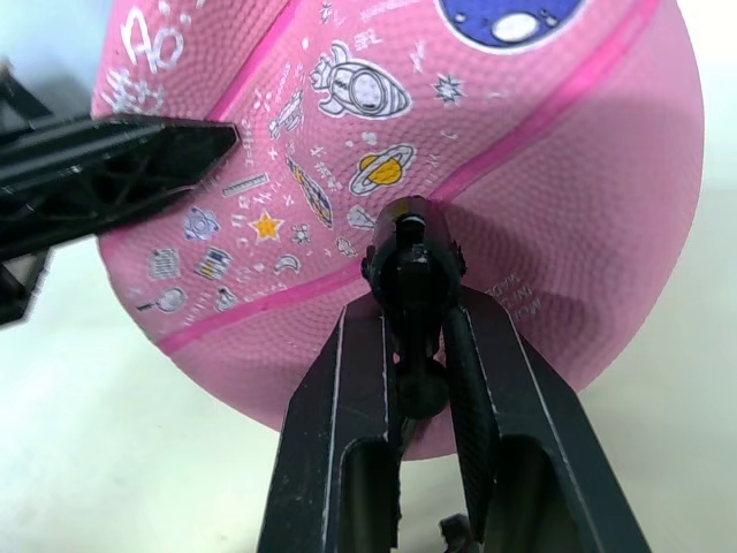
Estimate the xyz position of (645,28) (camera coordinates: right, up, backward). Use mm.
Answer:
(46, 40, -74)

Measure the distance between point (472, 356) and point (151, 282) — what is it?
0.340 feet

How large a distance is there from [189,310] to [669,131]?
127mm

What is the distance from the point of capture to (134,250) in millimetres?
133

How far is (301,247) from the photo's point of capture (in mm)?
125

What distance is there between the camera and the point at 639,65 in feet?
0.248

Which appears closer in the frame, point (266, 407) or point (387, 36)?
point (387, 36)

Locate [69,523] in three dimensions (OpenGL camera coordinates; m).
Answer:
(-0.146, -0.123, -0.219)

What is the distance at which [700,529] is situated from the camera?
4.79 inches

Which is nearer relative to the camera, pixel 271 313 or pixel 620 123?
pixel 620 123

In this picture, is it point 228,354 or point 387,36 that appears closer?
point 387,36

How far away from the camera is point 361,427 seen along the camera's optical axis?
0.060 meters

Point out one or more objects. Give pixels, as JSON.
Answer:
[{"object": "needle", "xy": [411, 258]}]

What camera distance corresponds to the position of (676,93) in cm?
7.9

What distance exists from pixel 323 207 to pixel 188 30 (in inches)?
2.10

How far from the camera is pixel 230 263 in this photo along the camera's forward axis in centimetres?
13.2

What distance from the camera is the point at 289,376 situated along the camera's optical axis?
0.426 feet
